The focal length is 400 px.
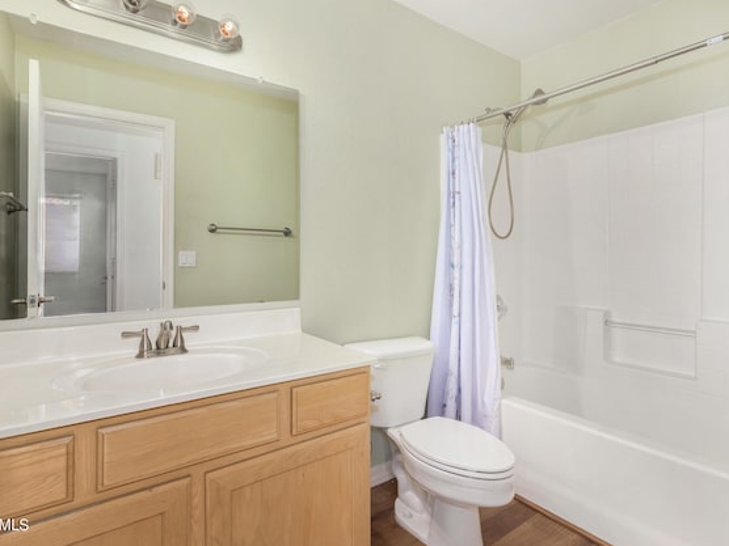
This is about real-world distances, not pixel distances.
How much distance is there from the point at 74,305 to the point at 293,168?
946 millimetres

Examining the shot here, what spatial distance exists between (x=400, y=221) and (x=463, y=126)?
594 millimetres

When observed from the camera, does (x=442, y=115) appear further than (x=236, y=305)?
Yes

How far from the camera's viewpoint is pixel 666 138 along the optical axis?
2.07 metres

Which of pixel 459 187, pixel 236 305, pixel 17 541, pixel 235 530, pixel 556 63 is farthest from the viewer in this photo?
pixel 556 63

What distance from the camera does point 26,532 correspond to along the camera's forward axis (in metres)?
0.78

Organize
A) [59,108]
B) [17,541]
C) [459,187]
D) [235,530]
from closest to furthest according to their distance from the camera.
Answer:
1. [17,541]
2. [235,530]
3. [59,108]
4. [459,187]

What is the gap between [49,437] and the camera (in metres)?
0.79

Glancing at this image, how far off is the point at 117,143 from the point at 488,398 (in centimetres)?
187

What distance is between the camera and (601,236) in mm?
2317

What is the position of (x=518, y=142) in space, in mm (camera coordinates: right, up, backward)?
(1023, 871, -2675)

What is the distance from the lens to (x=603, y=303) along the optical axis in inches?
90.9

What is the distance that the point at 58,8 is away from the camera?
1227mm

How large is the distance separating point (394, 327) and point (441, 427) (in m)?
0.55

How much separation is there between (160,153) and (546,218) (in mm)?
2208

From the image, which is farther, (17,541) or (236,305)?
(236,305)

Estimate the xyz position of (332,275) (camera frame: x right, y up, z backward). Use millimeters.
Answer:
(-147, -12, -1824)

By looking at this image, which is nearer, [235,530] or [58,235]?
[235,530]

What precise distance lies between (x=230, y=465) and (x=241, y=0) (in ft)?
5.42

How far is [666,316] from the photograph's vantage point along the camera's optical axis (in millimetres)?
2078

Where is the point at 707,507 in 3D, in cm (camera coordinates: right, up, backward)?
(117, -80, -139)

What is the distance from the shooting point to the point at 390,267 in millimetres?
2030

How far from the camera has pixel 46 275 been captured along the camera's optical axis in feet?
4.02
